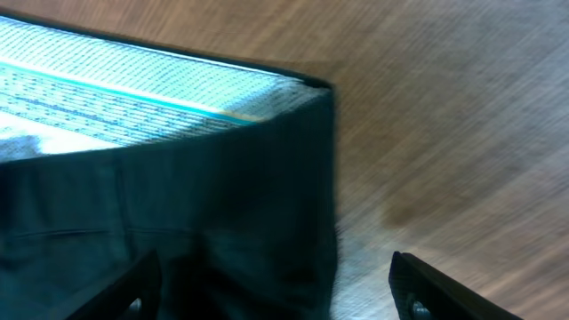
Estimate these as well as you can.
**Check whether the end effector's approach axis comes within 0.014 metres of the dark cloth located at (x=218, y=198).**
no

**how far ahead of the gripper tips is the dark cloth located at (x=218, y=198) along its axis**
The dark cloth located at (x=218, y=198) is 29 millimetres ahead.

